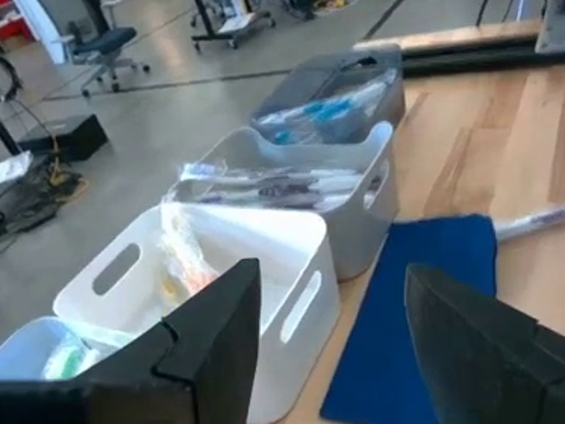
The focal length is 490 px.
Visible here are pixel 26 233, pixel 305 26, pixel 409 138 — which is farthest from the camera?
pixel 305 26

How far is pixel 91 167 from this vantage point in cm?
319.6

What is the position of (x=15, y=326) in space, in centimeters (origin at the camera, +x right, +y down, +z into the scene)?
(-109.9, 47.1, 204.1)

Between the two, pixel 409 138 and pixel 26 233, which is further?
pixel 26 233

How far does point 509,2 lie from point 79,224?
3059 millimetres

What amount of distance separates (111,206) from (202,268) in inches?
95.74

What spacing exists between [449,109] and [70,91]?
467.1cm

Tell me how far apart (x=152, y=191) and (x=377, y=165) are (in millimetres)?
2389

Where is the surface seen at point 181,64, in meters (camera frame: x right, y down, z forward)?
(-0.926, -1.350, 4.445)

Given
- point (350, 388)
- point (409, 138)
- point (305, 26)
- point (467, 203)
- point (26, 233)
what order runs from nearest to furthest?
1. point (350, 388)
2. point (467, 203)
3. point (409, 138)
4. point (26, 233)
5. point (305, 26)

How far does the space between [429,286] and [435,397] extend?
20 millimetres

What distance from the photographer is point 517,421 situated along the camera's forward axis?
0.065 metres

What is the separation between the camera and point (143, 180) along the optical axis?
2.806 metres

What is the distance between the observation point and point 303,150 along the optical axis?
51.2cm

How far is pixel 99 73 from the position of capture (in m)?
4.552

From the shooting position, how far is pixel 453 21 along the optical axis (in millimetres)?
3245

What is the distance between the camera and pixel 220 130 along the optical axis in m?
3.003

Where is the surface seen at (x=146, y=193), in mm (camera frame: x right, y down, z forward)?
(-741, -104, 2679)

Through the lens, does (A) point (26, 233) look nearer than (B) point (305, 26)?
Yes

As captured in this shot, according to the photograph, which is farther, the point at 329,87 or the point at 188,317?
the point at 329,87

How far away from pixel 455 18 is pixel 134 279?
342.8 cm

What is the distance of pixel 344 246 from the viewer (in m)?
0.392

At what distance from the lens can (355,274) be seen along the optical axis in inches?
16.32
